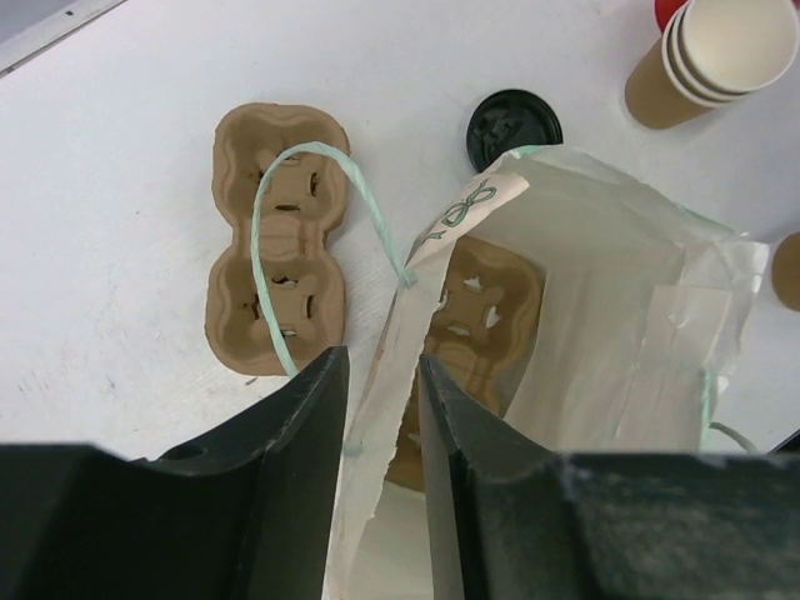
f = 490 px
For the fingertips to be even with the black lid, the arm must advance 34 centimetres.
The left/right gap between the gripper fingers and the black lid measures 11 centimetres to the right.
